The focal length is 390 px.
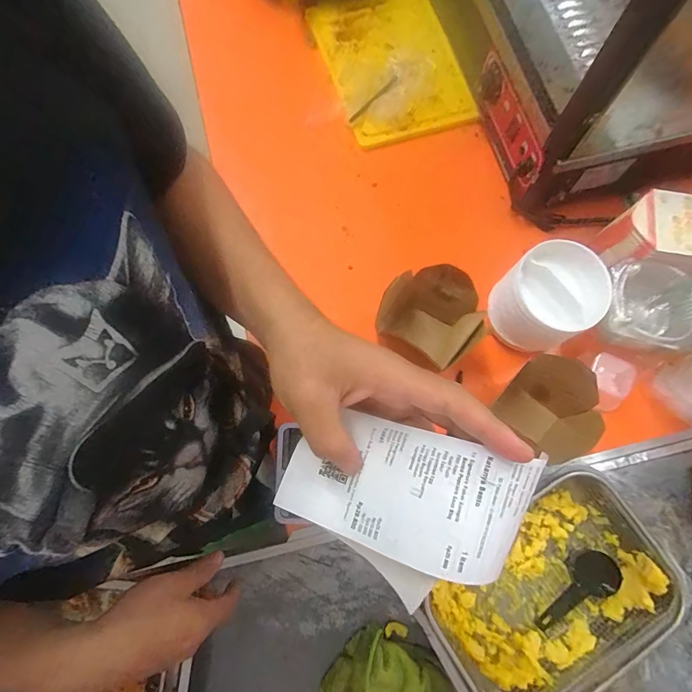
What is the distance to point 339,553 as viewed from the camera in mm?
512

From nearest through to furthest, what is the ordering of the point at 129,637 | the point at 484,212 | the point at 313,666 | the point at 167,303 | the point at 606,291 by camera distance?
1. the point at 167,303
2. the point at 129,637
3. the point at 313,666
4. the point at 606,291
5. the point at 484,212

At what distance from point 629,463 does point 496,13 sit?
70.4cm

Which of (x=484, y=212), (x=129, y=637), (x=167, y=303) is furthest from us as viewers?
(x=484, y=212)

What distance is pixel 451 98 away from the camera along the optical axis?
788mm

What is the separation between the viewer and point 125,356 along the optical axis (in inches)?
8.50

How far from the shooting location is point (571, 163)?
59.3 centimetres

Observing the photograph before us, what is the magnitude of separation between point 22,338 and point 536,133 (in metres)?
0.688

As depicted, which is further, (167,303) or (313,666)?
(313,666)

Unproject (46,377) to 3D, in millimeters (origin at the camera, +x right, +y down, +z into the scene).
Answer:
(-141, 16, 179)

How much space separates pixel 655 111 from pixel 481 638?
2.473 feet

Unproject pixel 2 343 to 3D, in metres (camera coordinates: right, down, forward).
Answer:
(-0.145, 0.000, 0.160)

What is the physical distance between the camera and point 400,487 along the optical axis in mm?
233

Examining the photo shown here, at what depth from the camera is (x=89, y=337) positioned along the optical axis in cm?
19.2

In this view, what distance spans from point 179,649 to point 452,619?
0.339 m

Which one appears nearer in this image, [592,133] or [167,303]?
[167,303]

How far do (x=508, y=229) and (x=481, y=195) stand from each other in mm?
77

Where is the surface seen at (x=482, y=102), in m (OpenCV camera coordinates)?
(0.240, -0.424, 0.748)

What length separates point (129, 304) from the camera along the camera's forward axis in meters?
0.211

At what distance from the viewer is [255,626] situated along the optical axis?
0.482 m

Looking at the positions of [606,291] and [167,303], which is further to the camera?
[606,291]

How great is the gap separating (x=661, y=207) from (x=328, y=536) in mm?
691

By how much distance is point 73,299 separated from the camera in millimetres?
182
